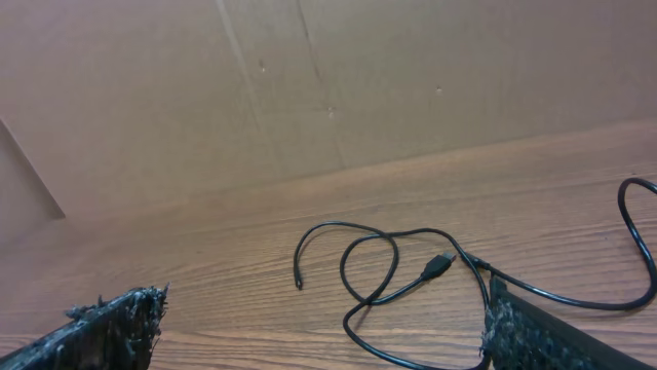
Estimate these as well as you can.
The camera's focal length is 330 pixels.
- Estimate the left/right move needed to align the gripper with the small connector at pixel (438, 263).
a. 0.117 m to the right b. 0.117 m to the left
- a.
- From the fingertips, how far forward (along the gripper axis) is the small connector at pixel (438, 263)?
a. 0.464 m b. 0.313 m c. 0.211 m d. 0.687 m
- c.
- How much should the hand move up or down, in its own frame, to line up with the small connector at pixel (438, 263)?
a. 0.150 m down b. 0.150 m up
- a.
